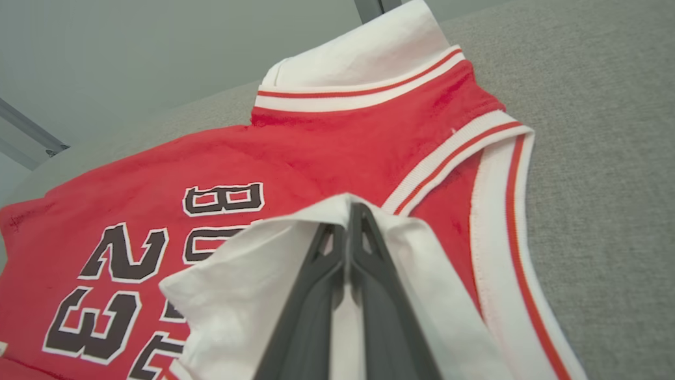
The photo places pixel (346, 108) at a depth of 21.8 centimeters.
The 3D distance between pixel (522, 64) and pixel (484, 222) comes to 11.9 centimeters.
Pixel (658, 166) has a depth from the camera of 13.0 centimeters.
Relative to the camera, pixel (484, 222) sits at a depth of 14.0 centimeters.
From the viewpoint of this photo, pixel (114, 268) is 21.4 centimeters away.
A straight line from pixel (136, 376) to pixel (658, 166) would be 26.3 centimeters long.
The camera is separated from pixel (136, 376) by 16.2 centimeters.
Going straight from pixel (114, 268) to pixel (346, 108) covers 19.2 centimeters.
